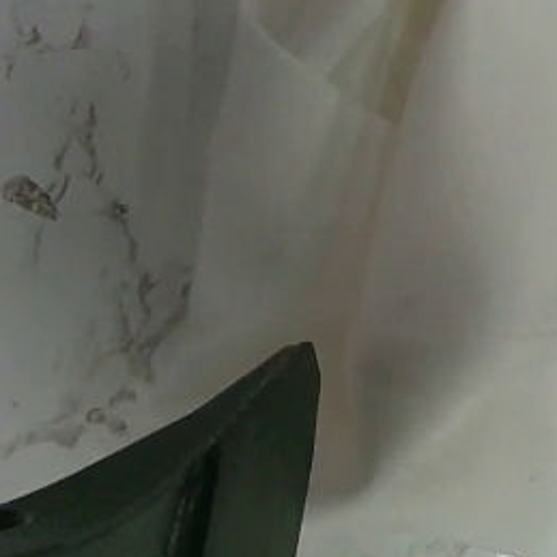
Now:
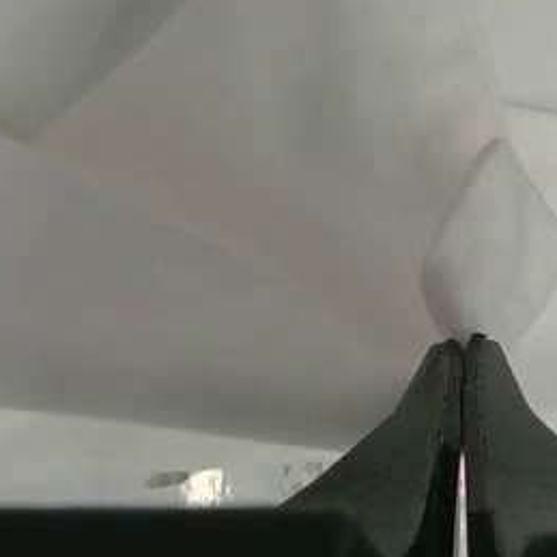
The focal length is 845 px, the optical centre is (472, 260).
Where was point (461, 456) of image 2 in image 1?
on the gripper
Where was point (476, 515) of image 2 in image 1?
on the gripper
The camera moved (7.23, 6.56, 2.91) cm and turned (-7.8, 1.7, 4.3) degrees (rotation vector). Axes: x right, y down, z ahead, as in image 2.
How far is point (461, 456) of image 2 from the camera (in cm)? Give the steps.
Match in image 1: it moves with the camera, so can't triangulate
Depth ≈ 9.4 cm
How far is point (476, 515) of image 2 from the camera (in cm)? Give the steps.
Match in image 1: it moves with the camera, so can't triangulate
Depth ≈ 7.6 cm
